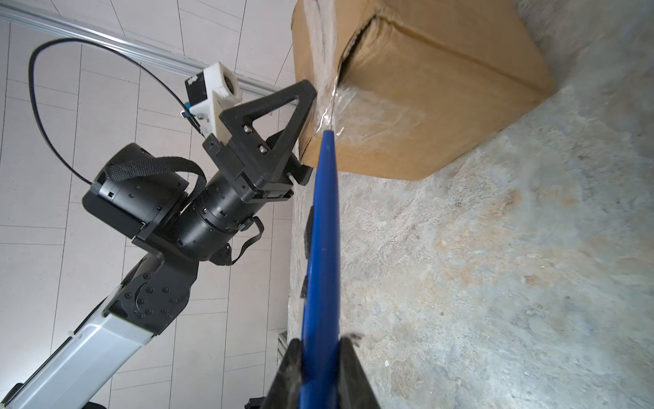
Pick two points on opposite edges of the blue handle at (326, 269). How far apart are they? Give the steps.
True size ≈ 1.3 cm
Opposite edges: (307, 269), (339, 270)
Size in the image = √((339 − 307)² + (270 − 269)²) = 32 px
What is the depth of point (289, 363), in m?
0.070
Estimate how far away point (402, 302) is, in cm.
29.5
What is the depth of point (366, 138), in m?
0.197
